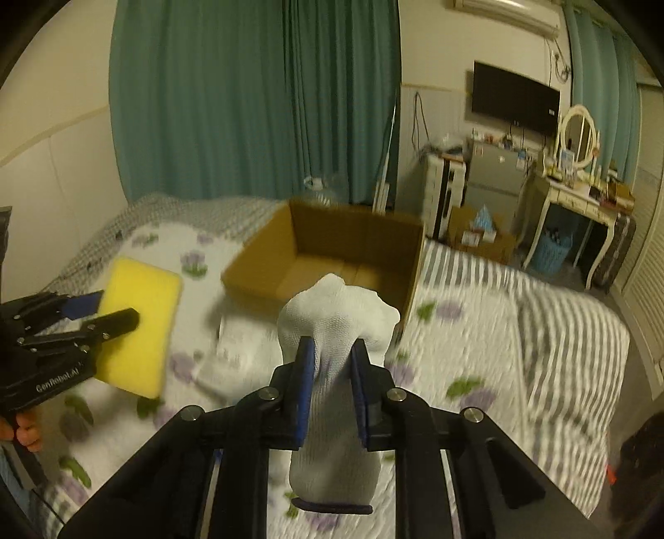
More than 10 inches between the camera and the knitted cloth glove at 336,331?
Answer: no
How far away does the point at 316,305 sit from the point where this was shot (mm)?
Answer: 126 millimetres
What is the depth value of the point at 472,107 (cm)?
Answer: 134.5 centimetres
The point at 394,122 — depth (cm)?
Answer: 171.0 centimetres
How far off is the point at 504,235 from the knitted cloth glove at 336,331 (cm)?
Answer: 149.9 centimetres
